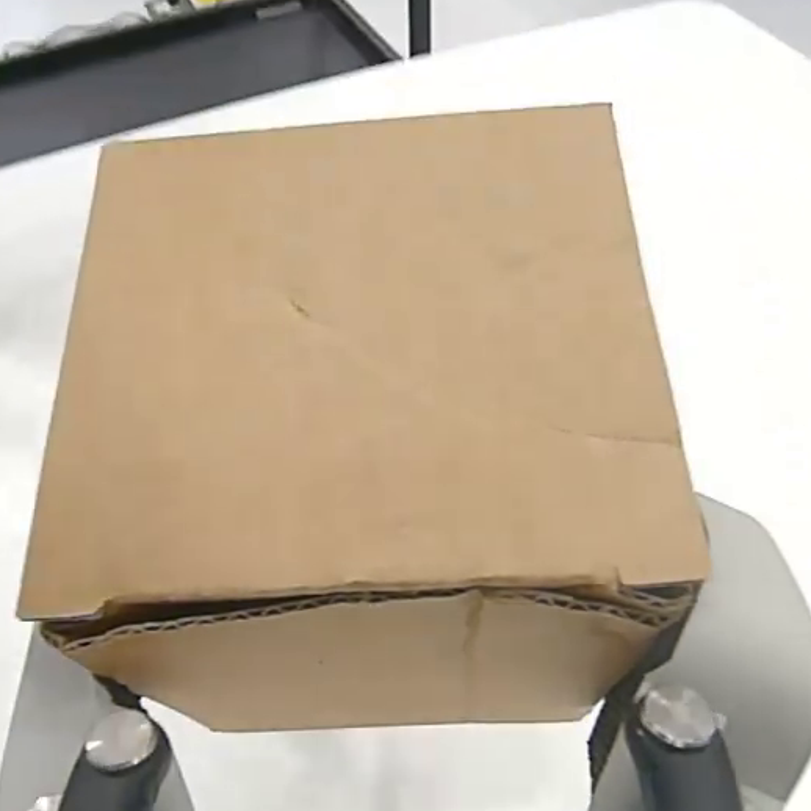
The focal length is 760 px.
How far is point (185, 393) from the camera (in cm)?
9.1
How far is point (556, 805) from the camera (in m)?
0.246
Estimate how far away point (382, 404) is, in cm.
8.7
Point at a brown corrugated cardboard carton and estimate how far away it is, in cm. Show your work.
Location: (362, 454)
Edge pixels: (49, 443), (672, 407)
Size in the image = sqrt((672 - 49)^2 + (443 - 407)^2) = 624 px
Physical size: about 7.3 cm
Distance = focal length * physical size / size in the image = 760 * 7.3 / 624 = 8.9 cm
